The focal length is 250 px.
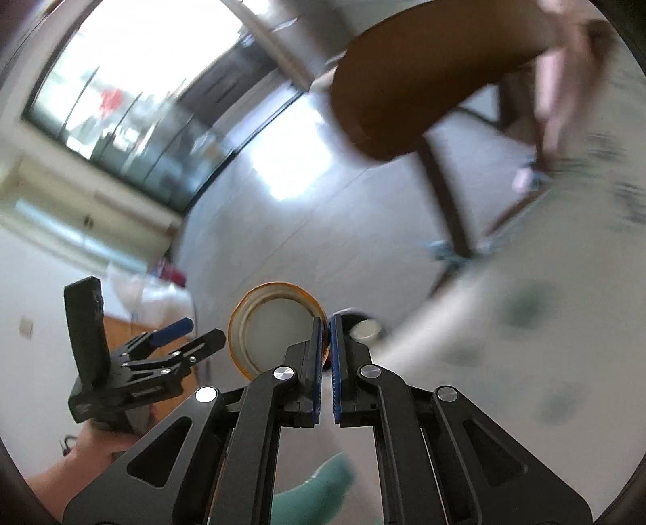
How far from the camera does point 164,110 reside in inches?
59.08

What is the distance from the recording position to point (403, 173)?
1011mm

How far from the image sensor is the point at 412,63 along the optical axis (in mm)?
147

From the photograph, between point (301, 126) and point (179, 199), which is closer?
point (301, 126)

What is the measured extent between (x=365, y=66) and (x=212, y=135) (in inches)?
90.38

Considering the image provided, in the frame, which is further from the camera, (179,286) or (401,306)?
(179,286)

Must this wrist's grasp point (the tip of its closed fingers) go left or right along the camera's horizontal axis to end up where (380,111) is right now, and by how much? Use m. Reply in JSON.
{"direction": "right", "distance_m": 0.042}

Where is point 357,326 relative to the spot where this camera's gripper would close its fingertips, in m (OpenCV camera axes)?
(0.084, 0.135, 0.532)

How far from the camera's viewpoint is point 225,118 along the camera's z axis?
243.7cm

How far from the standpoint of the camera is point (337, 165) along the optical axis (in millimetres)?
1238

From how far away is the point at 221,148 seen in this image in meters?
2.005

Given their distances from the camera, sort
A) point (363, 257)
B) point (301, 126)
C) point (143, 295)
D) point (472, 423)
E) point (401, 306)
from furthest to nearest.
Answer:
point (301, 126) > point (143, 295) > point (363, 257) > point (401, 306) > point (472, 423)

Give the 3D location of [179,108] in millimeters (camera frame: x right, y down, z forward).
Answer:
(-1279, -1345, 1564)

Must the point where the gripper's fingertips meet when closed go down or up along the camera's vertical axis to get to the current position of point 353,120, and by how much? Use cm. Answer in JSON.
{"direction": "up", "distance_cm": 14.4}

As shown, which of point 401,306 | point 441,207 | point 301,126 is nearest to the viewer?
point 441,207

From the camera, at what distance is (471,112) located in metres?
0.903

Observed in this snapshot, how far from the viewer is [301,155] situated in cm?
144.5

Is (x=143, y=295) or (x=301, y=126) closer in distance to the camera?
(x=143, y=295)

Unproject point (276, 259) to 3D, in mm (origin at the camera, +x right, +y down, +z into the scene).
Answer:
(-246, -19, 1220)

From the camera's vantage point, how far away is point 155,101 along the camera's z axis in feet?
4.613

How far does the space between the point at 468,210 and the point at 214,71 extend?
2865mm

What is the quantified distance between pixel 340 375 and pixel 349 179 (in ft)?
3.846

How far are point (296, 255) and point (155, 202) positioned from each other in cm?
173.8

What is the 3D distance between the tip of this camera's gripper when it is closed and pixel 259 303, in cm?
4.6

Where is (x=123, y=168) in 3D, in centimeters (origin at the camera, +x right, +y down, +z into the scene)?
(-186.2, -87.5, 158.1)

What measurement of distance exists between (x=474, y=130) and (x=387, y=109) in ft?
3.569

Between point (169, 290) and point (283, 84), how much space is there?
2219mm
